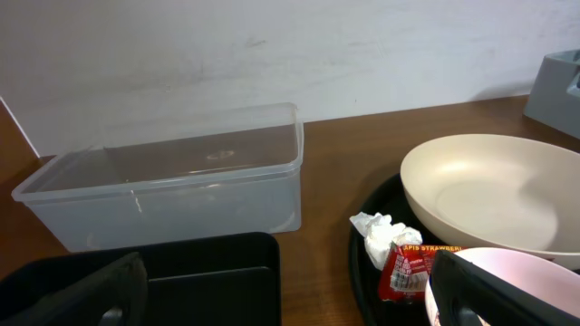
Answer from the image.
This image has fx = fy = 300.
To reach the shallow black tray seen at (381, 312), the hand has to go right.
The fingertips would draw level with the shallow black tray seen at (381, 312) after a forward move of 10 cm.
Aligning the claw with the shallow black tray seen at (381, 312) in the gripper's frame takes 8 cm right and 15 cm down.
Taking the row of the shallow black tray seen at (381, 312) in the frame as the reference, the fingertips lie above it.
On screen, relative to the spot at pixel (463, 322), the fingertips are higher.
